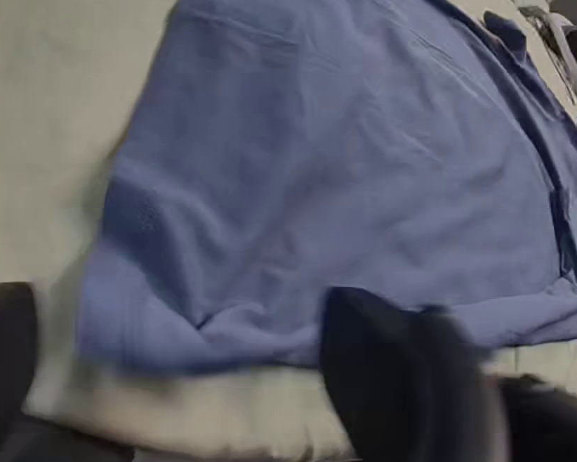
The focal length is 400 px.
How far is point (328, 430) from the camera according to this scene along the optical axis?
179 mm

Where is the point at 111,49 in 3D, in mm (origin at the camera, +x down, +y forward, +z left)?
(-91, 173, 89)

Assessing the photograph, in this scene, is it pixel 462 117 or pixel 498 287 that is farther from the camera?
pixel 462 117

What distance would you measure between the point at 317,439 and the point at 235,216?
11.2 cm

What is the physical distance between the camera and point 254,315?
0.570ft

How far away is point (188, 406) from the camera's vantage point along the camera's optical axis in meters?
0.148

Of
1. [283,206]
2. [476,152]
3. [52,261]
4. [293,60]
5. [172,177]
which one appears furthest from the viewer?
[476,152]

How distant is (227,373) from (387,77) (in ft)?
0.814

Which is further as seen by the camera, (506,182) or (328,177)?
(506,182)

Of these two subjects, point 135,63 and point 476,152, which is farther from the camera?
point 476,152

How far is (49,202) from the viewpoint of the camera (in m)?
0.138

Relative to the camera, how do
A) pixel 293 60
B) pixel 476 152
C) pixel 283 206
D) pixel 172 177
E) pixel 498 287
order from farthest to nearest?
pixel 476 152
pixel 498 287
pixel 293 60
pixel 283 206
pixel 172 177

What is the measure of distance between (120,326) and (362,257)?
0.436 ft

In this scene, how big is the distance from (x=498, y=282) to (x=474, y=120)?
0.161m

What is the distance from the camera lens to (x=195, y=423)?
148 mm

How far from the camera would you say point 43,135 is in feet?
0.469

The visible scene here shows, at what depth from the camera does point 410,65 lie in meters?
0.330

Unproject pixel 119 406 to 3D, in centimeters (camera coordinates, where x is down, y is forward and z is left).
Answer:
(6.9, 13.4, 5.7)

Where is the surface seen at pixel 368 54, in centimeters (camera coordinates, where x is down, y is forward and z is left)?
(-13.6, 29.8, -7.0)

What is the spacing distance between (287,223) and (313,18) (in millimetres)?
174

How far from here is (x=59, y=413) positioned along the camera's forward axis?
12.1 cm

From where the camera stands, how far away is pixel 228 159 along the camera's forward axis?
0.623 ft

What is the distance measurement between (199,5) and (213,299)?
0.176m
